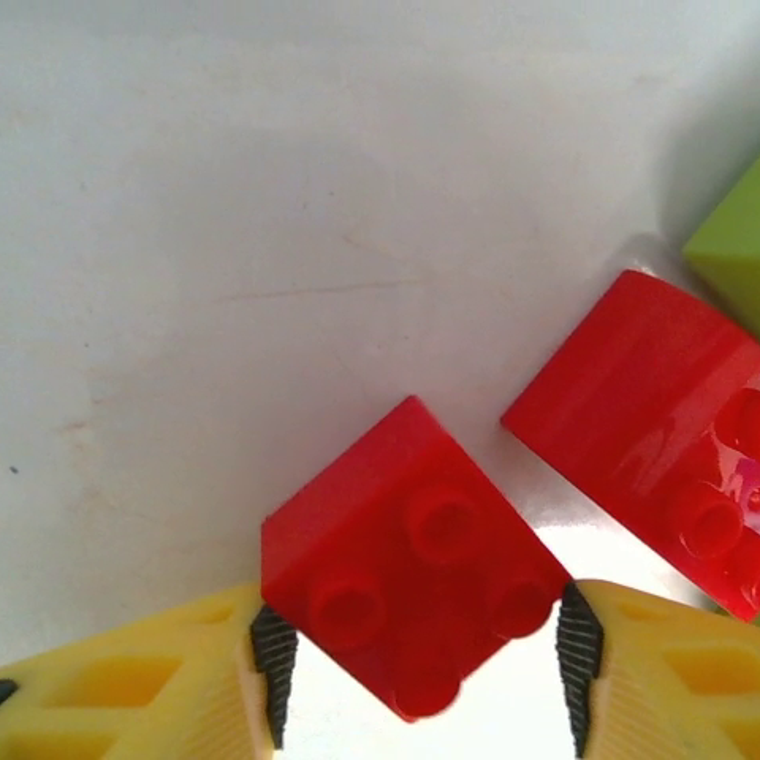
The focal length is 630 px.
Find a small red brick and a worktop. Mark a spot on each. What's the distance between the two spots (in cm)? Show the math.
Small red brick: at (414, 578), depth ~ 8.1 cm
Worktop: at (144, 238), depth ~ 8.1 cm
Difference in the image plane ~ 5.7 cm
Depth difference = 8.1 - 8.1 = 0.0 cm
Total distance = sqrt(difference in the image plane**2 + depth difference**2) = sqrt(5.7**2 + 0.0**2) = 5.7 cm
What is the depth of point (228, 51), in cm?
7.8
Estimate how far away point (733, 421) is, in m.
0.088
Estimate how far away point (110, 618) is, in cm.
9.3
